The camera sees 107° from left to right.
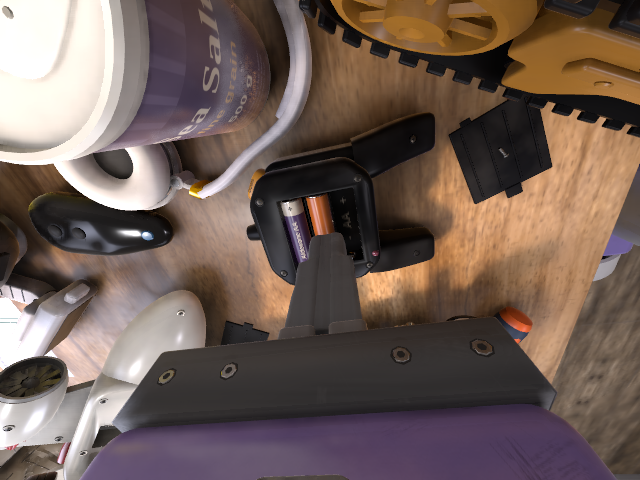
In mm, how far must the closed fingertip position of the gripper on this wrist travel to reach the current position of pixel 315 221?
24

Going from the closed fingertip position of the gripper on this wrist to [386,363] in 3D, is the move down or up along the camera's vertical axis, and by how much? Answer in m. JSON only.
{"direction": "down", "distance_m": 0.020}

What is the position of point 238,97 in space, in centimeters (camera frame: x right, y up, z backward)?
(-4.1, 7.2, -12.1)

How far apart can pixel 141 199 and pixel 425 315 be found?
0.274 metres

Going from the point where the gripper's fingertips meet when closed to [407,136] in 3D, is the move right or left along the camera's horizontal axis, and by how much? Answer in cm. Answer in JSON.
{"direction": "right", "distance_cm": 4.9}

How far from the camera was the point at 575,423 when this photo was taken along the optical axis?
158.9cm

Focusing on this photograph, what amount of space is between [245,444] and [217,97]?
11.8cm

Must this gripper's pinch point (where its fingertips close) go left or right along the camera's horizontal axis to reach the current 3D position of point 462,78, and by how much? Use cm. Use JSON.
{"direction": "right", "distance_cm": 4.1}

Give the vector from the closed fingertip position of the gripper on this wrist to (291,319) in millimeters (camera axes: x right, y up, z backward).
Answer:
(-17, -21, 67)

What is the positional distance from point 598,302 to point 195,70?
175.9 centimetres

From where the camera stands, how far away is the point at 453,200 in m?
0.195

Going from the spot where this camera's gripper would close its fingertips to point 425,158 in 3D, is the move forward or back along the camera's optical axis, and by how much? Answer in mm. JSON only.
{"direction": "forward", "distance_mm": 28}

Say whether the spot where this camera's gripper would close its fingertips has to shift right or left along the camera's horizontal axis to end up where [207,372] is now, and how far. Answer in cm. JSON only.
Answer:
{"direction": "left", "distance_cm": 3.6}

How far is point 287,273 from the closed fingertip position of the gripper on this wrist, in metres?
0.042

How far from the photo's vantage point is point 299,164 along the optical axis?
0.156 metres

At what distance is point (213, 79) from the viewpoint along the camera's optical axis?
0.092 meters

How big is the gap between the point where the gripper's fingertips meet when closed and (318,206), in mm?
31

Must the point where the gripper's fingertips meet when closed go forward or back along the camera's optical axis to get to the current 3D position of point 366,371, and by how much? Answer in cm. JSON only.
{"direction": "back", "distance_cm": 9.9}

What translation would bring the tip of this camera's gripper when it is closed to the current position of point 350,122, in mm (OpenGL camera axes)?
(16, 94, -20)

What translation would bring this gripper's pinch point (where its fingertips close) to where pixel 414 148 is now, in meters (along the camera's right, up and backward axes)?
(0.055, 0.068, -0.003)
